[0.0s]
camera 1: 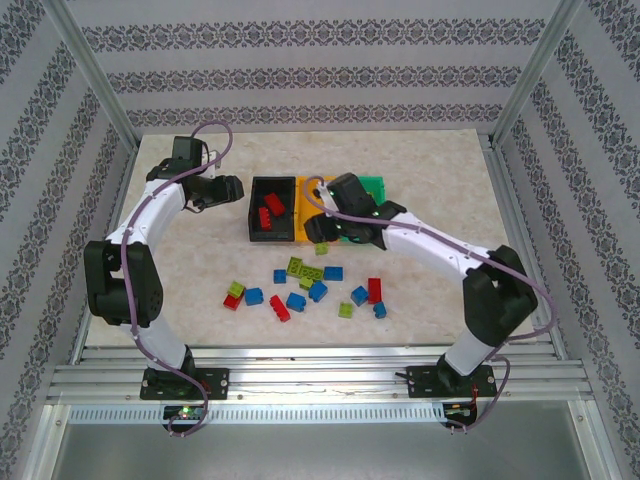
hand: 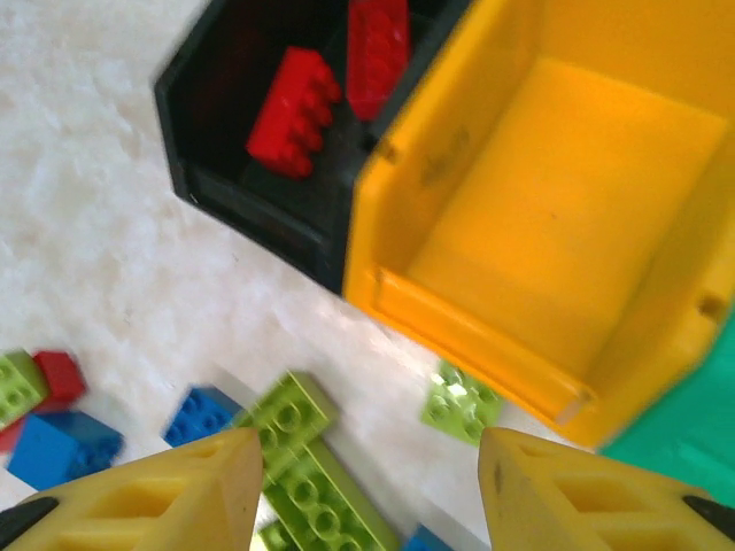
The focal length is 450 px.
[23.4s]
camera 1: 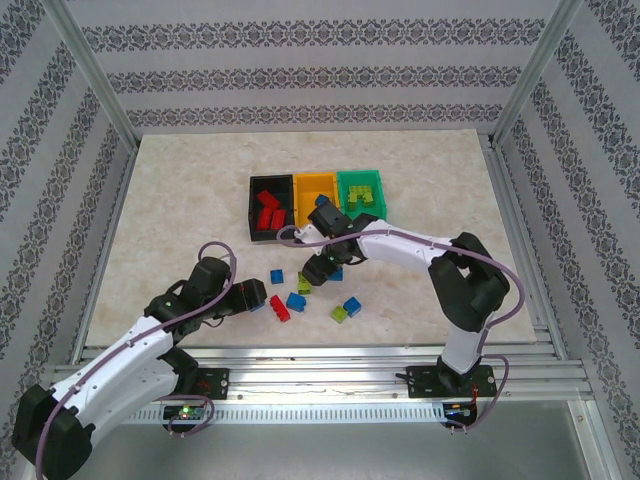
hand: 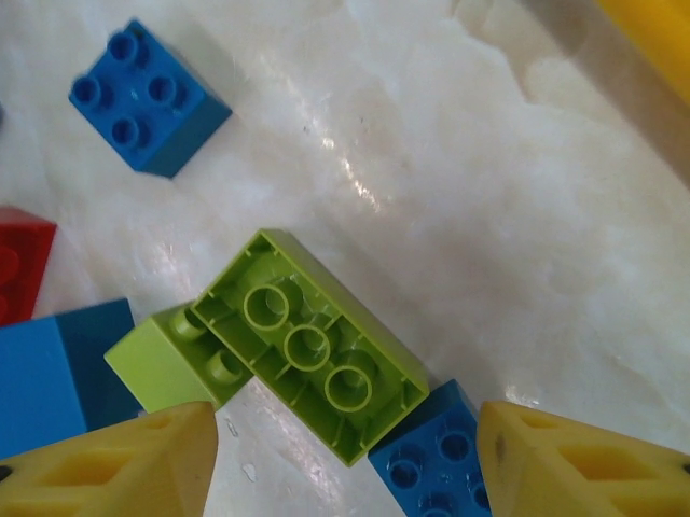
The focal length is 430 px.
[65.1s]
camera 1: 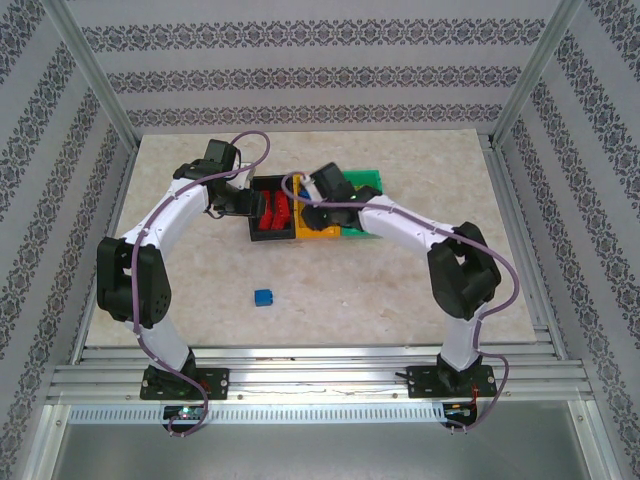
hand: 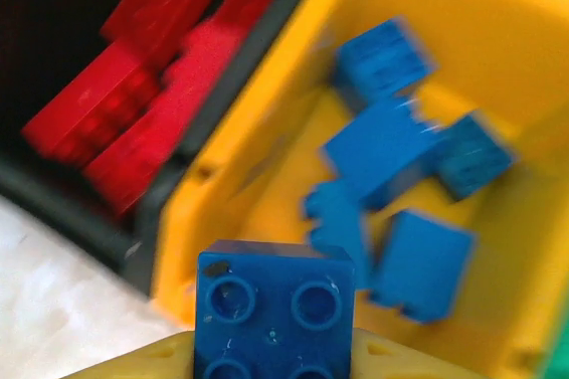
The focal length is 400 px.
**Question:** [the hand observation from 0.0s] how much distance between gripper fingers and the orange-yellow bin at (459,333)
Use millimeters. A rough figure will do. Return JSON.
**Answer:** {"answer_mm": 100}

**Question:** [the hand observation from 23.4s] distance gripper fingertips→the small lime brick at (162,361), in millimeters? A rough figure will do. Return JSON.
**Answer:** {"answer_mm": 54}

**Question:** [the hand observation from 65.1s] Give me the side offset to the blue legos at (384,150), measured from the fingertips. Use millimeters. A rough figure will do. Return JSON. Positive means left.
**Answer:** {"left_mm": -50}

